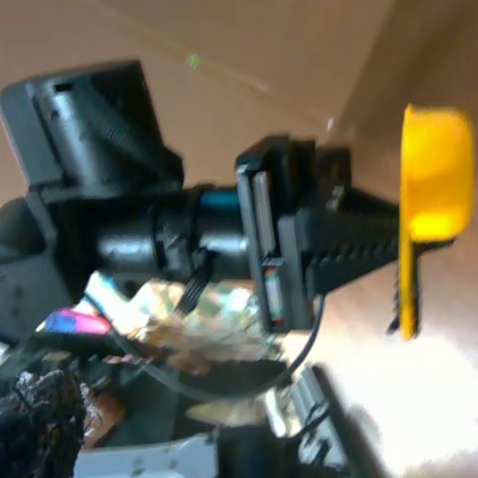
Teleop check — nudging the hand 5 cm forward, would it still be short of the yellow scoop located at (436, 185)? Yes
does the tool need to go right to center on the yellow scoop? Yes
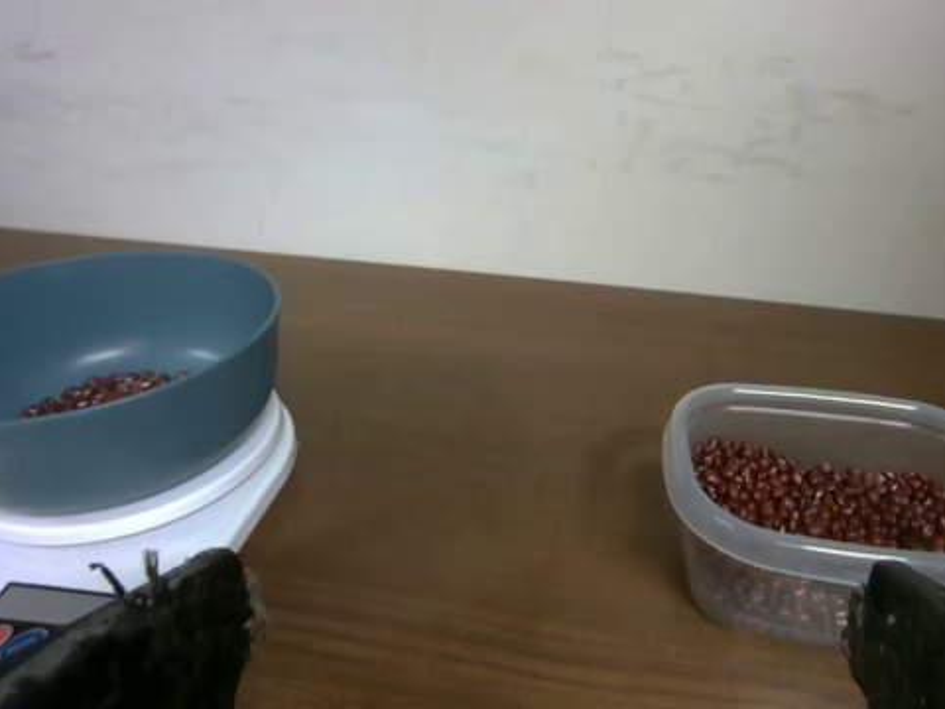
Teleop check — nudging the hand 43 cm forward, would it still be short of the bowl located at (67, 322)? No
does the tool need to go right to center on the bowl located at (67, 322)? No
